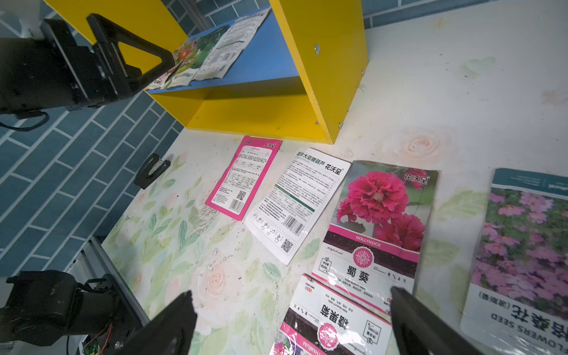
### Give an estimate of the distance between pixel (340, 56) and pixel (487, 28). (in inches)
Around 10.0 in

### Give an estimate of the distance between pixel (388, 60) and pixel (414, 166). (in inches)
Around 9.3 in

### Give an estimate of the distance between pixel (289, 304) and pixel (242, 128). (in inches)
Around 14.8 in

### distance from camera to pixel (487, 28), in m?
Around 0.327 m

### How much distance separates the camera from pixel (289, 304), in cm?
Around 26.4 cm

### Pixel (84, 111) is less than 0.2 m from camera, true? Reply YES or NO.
NO

